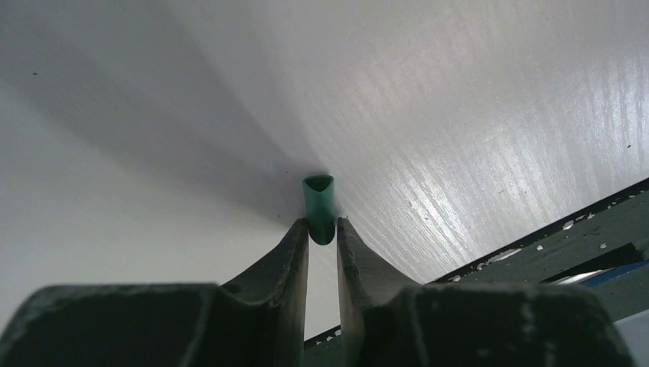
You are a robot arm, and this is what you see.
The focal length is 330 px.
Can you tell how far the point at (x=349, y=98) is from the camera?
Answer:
approximately 11.9 cm
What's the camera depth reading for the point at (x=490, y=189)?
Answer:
approximately 15.0 cm
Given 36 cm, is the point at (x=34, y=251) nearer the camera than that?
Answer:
yes
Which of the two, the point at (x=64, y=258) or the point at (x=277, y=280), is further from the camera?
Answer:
the point at (x=64, y=258)
